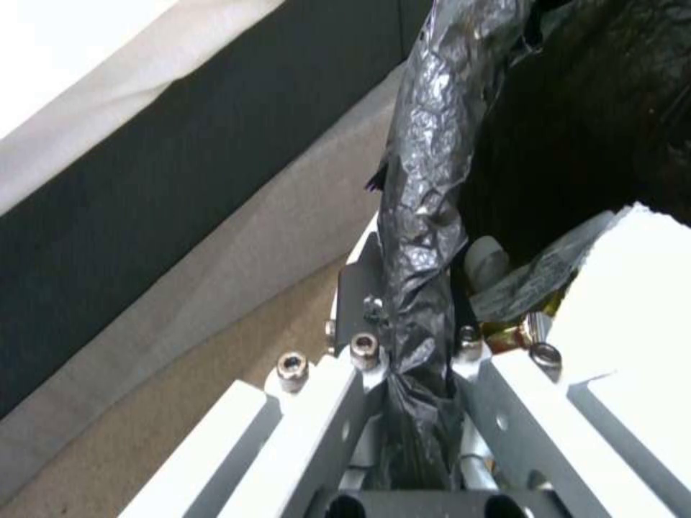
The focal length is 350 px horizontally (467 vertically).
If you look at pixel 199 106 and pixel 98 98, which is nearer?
pixel 98 98

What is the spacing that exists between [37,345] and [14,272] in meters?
0.072

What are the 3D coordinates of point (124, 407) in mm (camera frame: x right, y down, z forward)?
(-316, 154, 491)

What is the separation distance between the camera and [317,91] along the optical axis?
373 mm

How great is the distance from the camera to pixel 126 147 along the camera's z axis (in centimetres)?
27.8

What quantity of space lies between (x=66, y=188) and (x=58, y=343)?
0.132 m

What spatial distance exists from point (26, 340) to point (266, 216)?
0.245 meters

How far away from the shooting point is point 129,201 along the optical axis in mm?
301

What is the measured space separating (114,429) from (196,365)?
0.412ft

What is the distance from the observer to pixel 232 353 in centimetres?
50.7

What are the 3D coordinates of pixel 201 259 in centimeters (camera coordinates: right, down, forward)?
(-17.6, -0.4, 42.6)

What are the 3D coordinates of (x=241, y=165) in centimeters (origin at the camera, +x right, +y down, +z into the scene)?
(-10.7, -7.6, 35.9)

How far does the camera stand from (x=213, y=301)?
18.79 inches

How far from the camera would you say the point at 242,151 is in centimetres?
35.2

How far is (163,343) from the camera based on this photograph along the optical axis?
0.477 metres

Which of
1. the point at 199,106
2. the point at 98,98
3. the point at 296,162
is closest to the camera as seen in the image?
the point at 98,98

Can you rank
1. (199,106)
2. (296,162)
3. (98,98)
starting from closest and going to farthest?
1. (98,98)
2. (199,106)
3. (296,162)

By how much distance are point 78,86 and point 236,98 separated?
0.132 metres

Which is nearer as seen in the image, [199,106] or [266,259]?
[199,106]

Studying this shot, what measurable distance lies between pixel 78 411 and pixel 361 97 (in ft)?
1.576

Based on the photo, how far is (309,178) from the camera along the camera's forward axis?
0.425m

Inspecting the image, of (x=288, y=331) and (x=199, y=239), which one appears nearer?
(x=199, y=239)

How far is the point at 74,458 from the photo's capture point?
47.2 cm
